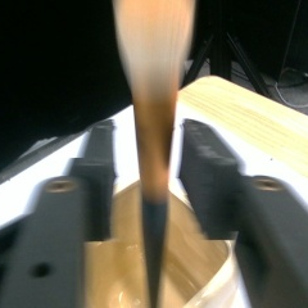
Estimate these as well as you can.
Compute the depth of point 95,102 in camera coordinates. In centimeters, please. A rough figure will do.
129cm.
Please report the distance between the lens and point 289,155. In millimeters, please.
330mm.
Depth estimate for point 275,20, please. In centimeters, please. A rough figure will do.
118cm.
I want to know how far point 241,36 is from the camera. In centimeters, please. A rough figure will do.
133cm.
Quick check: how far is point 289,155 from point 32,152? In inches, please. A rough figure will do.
47in.
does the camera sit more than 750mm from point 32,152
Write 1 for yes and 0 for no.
1
